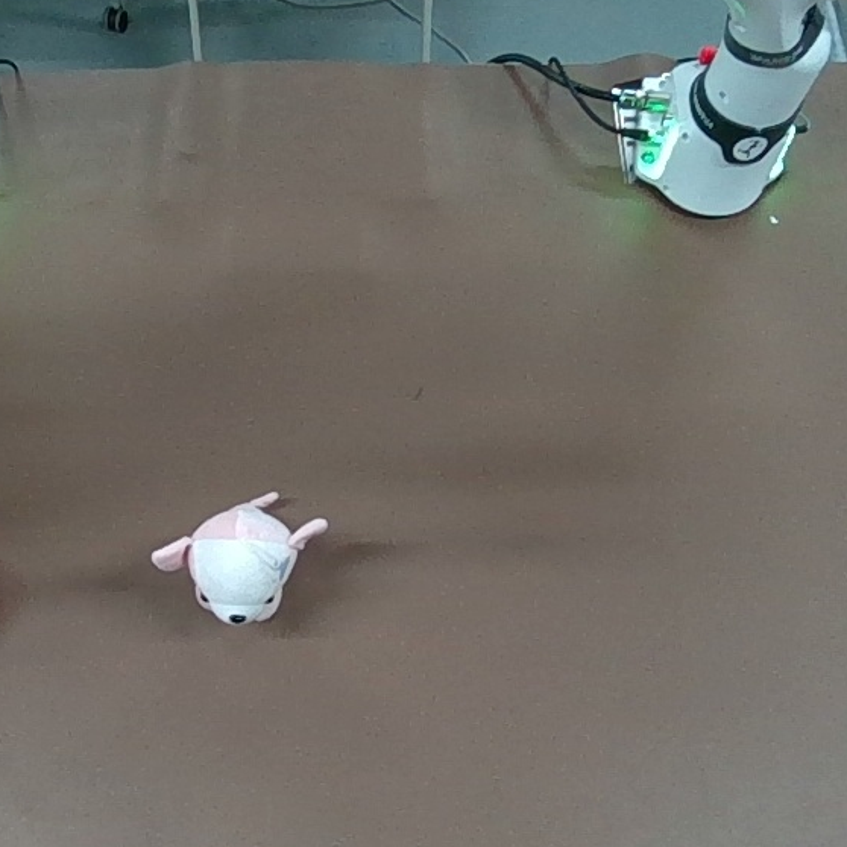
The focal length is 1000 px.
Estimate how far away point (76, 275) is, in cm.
125.8
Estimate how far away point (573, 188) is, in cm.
130.0
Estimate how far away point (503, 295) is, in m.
1.243
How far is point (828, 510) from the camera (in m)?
1.136
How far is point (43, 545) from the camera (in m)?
1.137
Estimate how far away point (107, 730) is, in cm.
106.2
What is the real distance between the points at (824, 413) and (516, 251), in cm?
41.5
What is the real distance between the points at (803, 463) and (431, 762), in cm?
55.6
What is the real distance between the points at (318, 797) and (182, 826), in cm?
14.1
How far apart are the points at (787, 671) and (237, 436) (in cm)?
65.9
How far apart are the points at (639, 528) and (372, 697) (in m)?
0.361
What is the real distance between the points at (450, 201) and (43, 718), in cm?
81.0
